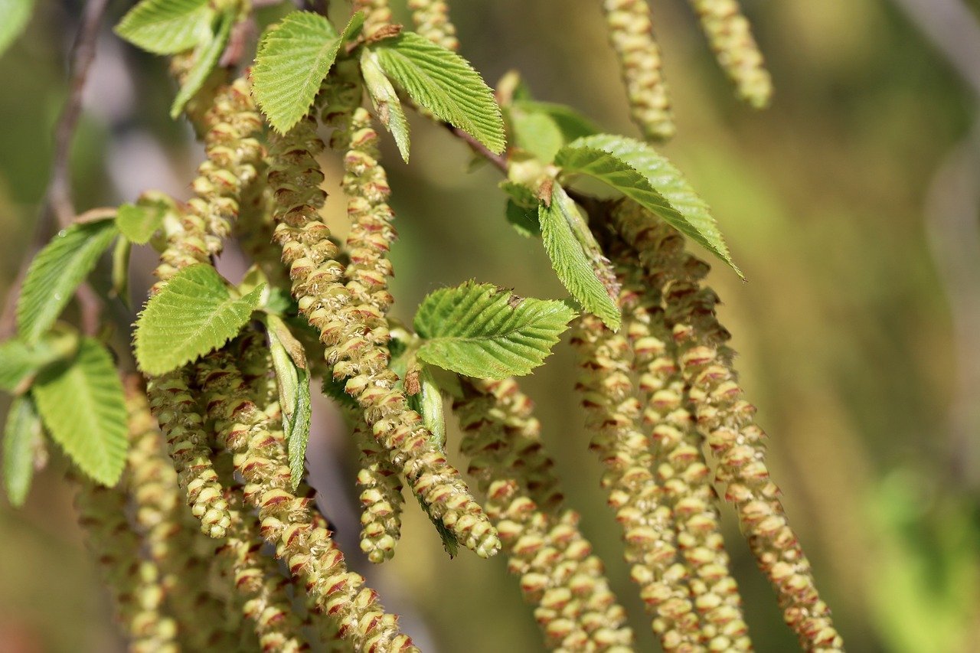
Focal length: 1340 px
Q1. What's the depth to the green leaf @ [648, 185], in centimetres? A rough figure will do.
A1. 20 centimetres.

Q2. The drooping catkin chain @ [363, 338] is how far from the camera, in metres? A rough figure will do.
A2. 0.19 metres.

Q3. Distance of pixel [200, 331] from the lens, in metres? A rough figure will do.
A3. 0.20 metres.

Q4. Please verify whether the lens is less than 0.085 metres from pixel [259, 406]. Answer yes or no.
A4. No.

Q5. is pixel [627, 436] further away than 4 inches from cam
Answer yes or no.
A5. Yes.

